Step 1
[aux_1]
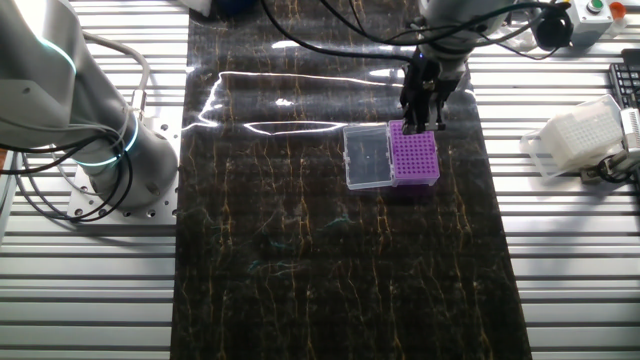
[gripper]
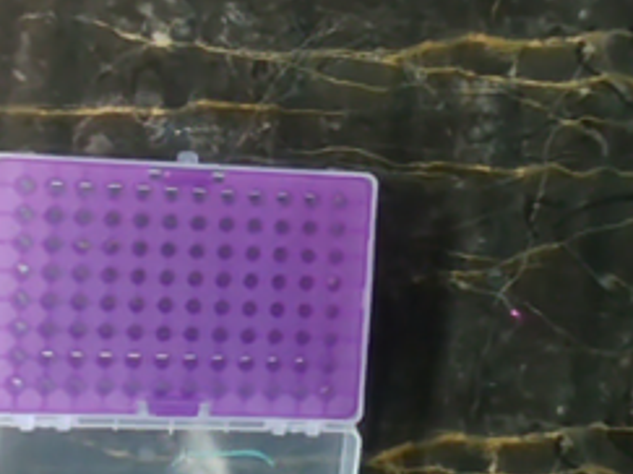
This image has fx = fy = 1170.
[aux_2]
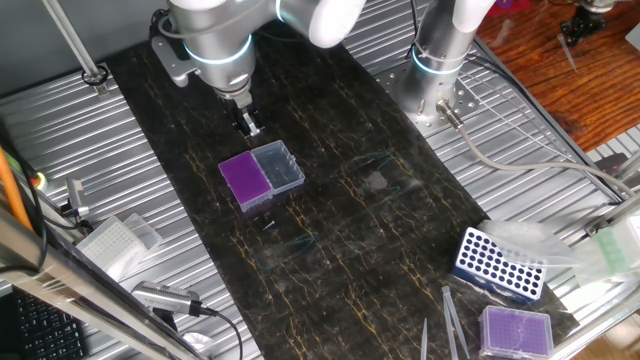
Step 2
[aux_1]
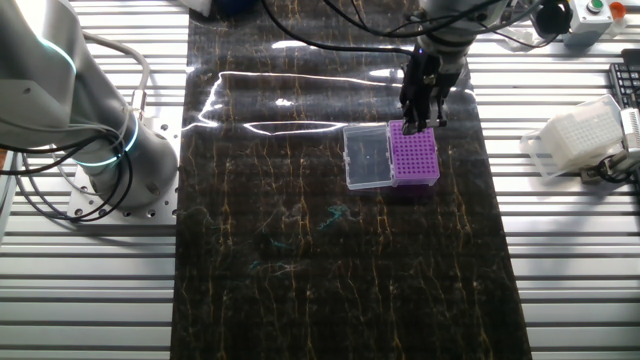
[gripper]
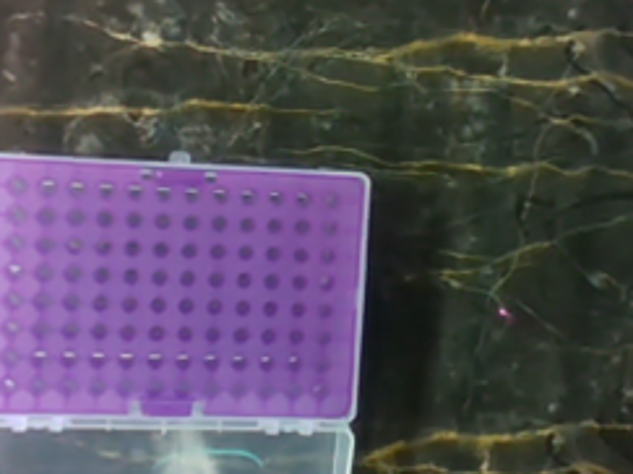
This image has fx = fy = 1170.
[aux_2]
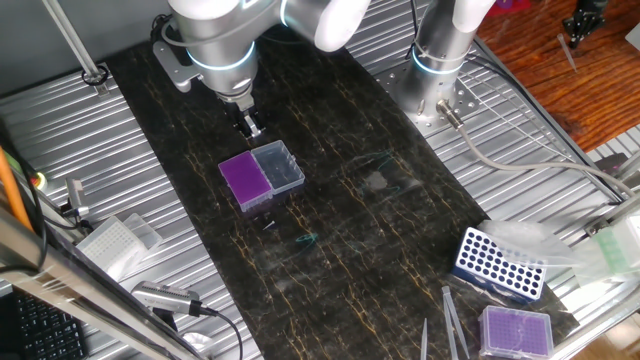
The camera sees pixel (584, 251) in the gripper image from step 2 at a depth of 43 cm.
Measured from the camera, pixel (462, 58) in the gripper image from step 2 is 42 cm away.
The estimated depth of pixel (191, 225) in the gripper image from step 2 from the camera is 37 cm.
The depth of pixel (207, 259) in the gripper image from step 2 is 37 cm.
